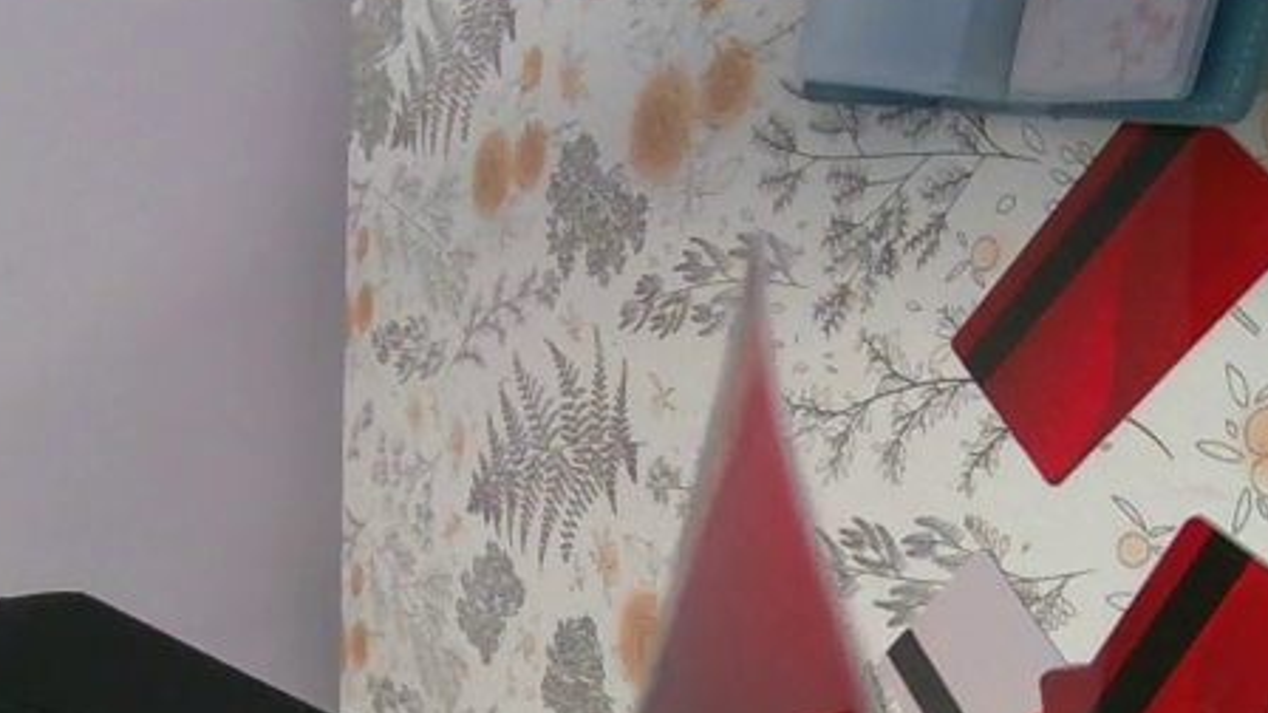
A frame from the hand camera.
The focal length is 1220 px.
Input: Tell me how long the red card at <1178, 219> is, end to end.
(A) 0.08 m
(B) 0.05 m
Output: A
